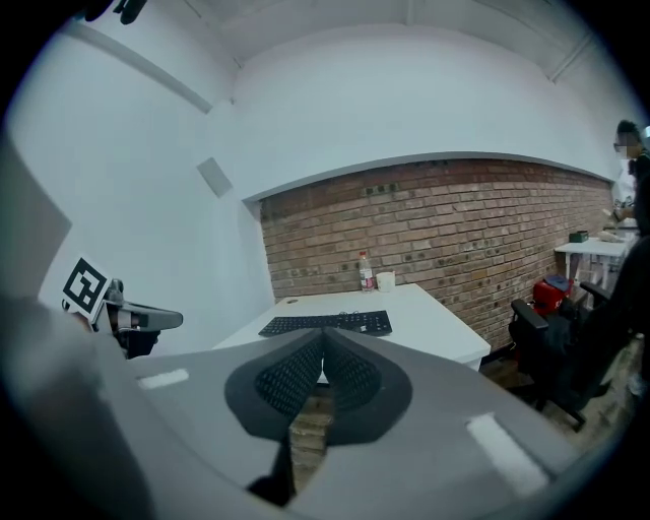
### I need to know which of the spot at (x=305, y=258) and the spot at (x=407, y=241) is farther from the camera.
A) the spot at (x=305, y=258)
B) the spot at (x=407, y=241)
A

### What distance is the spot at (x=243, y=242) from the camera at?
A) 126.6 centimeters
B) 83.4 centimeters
B

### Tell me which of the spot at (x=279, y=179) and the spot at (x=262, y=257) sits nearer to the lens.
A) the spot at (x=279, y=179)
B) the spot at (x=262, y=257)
A

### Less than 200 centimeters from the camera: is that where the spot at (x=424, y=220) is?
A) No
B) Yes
B

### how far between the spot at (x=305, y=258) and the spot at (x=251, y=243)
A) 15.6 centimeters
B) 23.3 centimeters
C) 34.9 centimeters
C

